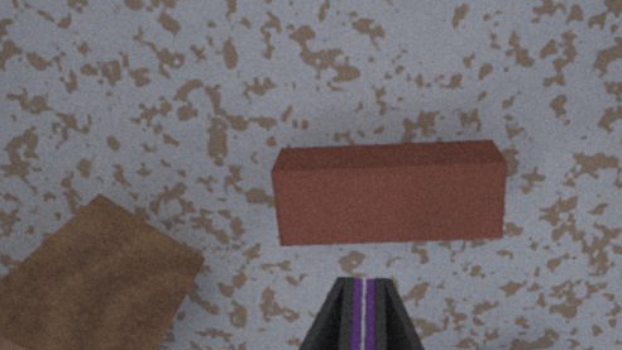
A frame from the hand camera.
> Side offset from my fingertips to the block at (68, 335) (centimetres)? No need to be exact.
left: 6 cm
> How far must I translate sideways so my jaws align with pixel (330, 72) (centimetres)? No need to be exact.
left: 1 cm
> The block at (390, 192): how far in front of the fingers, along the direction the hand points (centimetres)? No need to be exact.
2 cm
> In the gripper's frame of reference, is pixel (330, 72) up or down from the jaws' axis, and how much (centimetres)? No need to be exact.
up: 4 cm
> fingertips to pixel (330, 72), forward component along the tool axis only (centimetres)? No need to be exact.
4 cm
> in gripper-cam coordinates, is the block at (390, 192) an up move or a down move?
up
